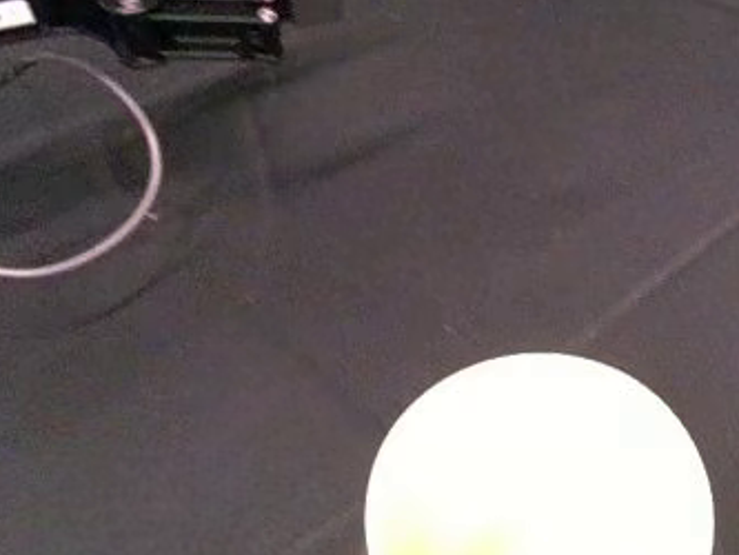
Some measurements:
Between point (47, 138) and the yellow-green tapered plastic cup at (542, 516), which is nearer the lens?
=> It's the yellow-green tapered plastic cup at (542, 516).
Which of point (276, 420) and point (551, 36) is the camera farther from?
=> Point (551, 36), by depth.
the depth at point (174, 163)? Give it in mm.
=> Point (174, 163) sits about 427 mm away.
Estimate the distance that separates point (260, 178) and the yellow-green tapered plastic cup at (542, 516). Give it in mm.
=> About 260 mm.
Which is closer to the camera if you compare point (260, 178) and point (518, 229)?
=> Should be point (518, 229).
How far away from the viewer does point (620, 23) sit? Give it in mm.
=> It's 454 mm away.
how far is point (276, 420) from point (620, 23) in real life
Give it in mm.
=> approx 293 mm
